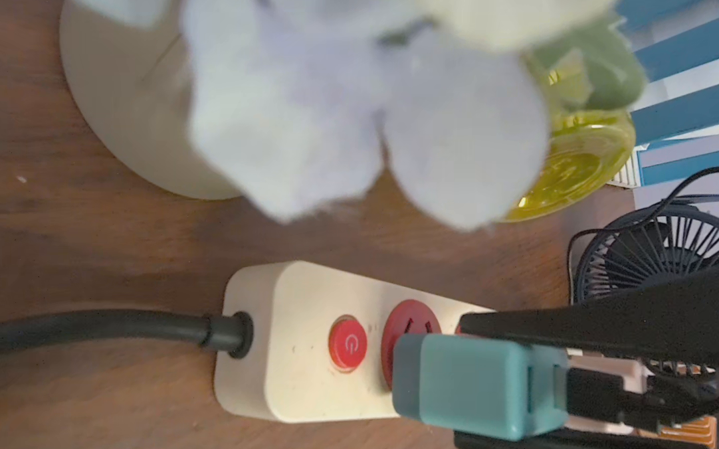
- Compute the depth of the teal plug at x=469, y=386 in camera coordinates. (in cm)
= 13.9
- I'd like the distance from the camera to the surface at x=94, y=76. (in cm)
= 12.7
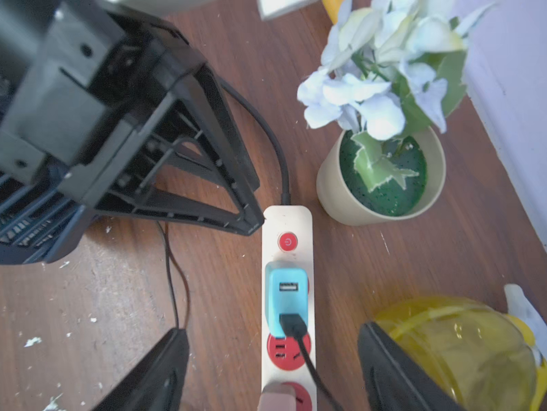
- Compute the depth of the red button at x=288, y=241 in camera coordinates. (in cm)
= 20.4
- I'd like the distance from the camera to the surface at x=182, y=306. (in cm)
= 22.3
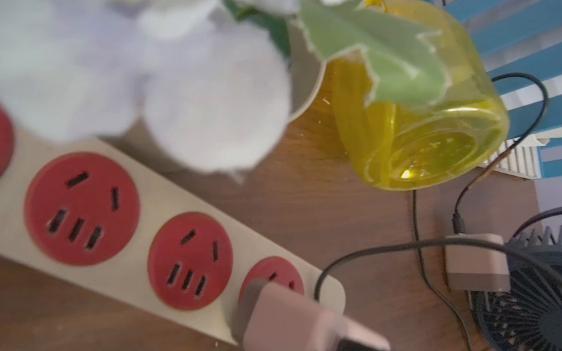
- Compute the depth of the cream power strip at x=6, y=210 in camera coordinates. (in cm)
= 9.5
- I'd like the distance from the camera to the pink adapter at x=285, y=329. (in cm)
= 13.0
